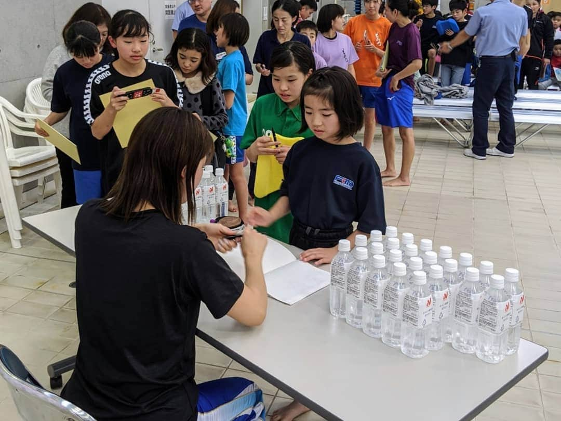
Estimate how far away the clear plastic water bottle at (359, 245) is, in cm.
180.1
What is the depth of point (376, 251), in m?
1.70
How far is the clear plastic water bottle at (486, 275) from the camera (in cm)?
159.7
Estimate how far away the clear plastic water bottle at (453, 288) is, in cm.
162.9
